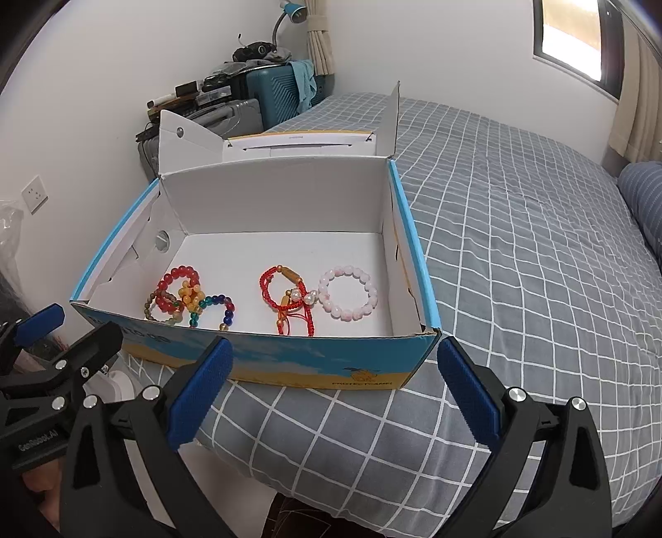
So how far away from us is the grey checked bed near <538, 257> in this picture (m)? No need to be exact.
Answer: Estimated at 0.33 metres.
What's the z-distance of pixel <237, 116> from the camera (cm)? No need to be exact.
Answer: It's 73 centimetres away.
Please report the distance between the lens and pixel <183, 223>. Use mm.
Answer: It's roughly 357 millimetres from the lens.
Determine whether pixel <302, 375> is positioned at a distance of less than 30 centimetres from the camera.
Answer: Yes.
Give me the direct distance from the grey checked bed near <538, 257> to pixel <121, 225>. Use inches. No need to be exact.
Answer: My estimate is 24 inches.
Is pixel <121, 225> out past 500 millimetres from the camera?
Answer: No.
